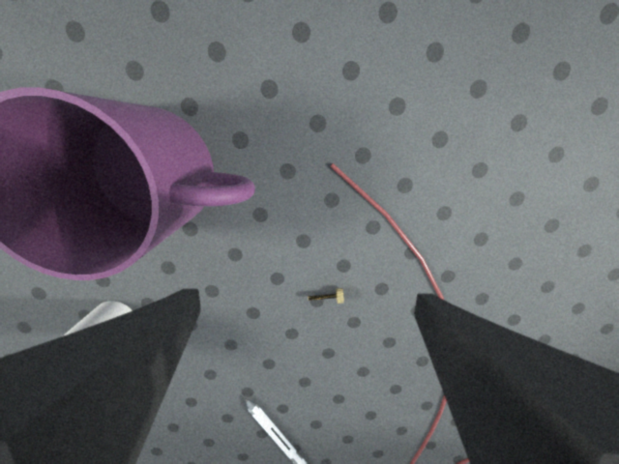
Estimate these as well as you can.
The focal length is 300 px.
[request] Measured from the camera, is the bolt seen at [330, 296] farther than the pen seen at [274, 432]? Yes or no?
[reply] No
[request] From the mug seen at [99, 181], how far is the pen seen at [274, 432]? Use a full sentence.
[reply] A string stretched from the mug seen at [99, 181] to the pen seen at [274, 432] would measure 10.6 inches.
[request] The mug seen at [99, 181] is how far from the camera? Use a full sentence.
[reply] The range from the camera to the mug seen at [99, 181] is 8.3 inches.
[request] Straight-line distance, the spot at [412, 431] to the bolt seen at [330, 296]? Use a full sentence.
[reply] A string stretched from the spot at [412, 431] to the bolt seen at [330, 296] would measure 7.3 inches.
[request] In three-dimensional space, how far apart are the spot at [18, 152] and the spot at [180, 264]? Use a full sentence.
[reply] The spot at [18, 152] and the spot at [180, 264] are 4.7 inches apart.
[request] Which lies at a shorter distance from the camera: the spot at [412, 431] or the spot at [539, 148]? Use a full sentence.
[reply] The nearer to the camera, of the spot at [412, 431] and the spot at [539, 148], is the spot at [539, 148].
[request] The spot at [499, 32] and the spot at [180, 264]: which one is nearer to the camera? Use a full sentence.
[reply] Between the spot at [180, 264] and the spot at [499, 32], the nearer to the camera turns out to be the spot at [499, 32].
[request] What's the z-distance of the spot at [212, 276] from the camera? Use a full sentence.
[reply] The distance between the camera and the spot at [212, 276] comes out to 9.5 inches.
